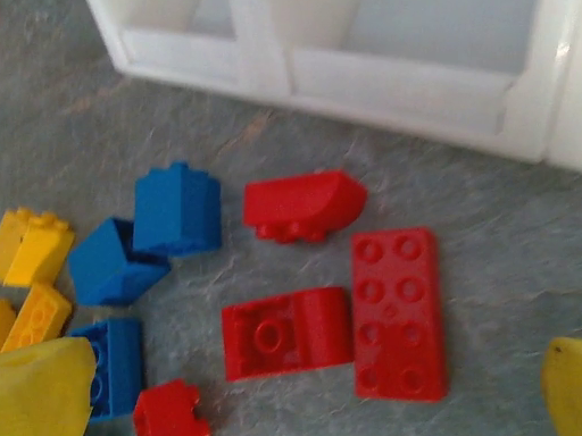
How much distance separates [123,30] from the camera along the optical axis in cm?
25.0

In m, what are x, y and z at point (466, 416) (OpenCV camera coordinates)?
(0.067, 0.075, 0.168)

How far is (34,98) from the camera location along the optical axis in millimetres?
370

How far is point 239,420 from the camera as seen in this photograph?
0.711ft

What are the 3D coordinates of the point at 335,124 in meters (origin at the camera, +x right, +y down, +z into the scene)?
(0.023, -0.047, 0.221)

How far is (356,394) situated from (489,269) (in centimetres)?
7.1

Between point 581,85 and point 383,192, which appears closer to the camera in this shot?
point 581,85

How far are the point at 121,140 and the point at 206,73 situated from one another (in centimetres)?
10.9

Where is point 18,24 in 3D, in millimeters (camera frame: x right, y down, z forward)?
(-252, -180, 414)

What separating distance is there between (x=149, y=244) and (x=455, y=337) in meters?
0.148

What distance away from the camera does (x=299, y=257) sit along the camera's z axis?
21.7 cm

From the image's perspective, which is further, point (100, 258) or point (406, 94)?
point (100, 258)

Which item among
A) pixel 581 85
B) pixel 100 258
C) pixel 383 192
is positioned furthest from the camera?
pixel 100 258

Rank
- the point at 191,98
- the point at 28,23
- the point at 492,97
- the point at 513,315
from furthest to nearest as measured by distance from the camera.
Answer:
the point at 28,23 → the point at 191,98 → the point at 513,315 → the point at 492,97

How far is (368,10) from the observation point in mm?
220

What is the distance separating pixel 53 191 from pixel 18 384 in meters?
0.288

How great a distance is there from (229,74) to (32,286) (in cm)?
19.0

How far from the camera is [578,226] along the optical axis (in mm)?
160

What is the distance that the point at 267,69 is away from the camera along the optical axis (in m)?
0.194

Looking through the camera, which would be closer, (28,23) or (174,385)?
(174,385)

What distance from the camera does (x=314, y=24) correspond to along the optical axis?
20.0 centimetres

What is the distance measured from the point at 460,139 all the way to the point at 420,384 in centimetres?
9.0

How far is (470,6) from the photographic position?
19.4 cm
